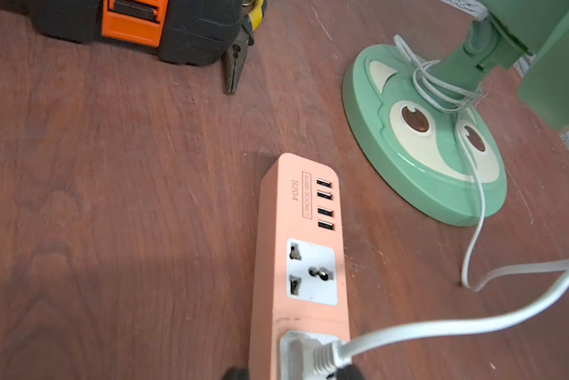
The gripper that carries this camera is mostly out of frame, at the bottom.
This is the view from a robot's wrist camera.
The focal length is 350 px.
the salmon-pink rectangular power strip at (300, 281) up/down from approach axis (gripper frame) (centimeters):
down: 5
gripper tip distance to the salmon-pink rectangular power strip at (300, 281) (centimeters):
10
